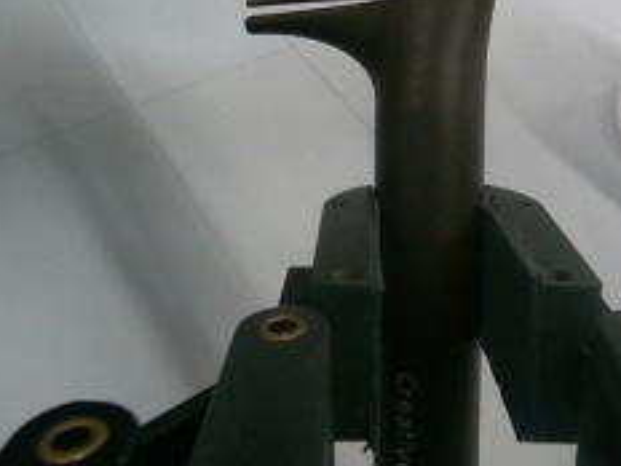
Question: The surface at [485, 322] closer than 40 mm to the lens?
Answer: No

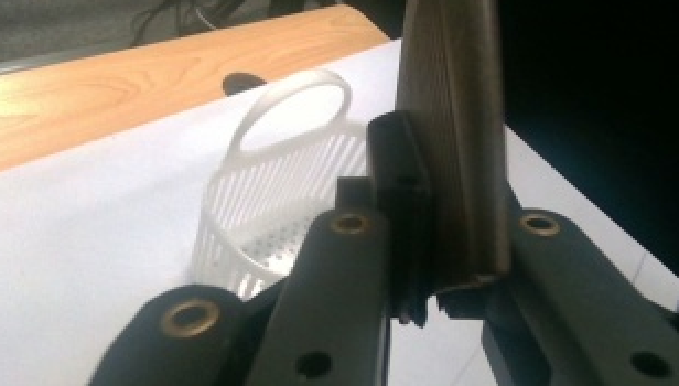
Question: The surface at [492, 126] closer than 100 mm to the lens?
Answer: Yes

